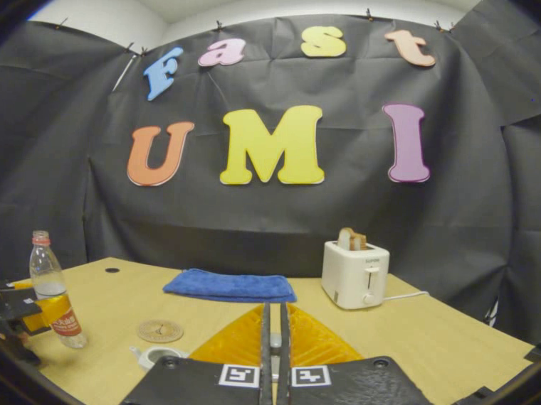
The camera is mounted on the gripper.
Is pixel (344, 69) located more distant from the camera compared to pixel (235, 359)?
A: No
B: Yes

B

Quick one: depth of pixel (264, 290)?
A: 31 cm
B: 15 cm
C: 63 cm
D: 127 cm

C

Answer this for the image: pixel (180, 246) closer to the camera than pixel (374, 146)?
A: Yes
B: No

B

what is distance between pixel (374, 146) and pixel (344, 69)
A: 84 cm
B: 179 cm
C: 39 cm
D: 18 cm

C

